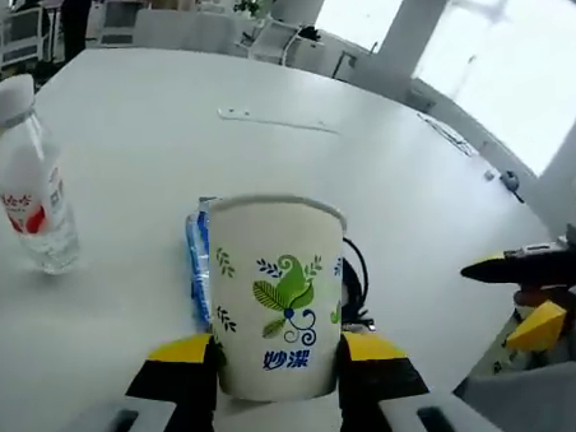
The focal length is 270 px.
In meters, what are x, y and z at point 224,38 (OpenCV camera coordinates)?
(-0.271, -0.785, 0.979)

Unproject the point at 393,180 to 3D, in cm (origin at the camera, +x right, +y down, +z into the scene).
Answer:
(23.1, -7.8, 55.6)

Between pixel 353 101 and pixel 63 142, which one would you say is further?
pixel 353 101

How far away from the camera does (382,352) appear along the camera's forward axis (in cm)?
8.7

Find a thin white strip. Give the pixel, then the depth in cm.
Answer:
(272, 120), 55.9 cm

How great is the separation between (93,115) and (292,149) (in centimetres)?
38.7

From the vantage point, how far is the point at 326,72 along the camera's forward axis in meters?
3.256

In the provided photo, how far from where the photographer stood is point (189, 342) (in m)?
0.095

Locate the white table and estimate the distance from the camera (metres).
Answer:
[181, 131], 0.417 metres

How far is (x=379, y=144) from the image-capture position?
69.4 cm

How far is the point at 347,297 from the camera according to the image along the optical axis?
0.287 meters

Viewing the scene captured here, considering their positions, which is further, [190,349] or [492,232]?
[492,232]

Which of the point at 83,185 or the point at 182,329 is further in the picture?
the point at 83,185

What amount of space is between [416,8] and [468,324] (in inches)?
132.47

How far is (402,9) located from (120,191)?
3539 mm

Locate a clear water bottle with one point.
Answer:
[33,196]

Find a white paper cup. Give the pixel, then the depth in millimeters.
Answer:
(275,293), 92 millimeters

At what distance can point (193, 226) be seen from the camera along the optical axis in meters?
0.245

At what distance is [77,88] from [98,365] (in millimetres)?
605

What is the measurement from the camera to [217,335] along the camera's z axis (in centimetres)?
9.8

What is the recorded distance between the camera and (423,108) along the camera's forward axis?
2.308 meters
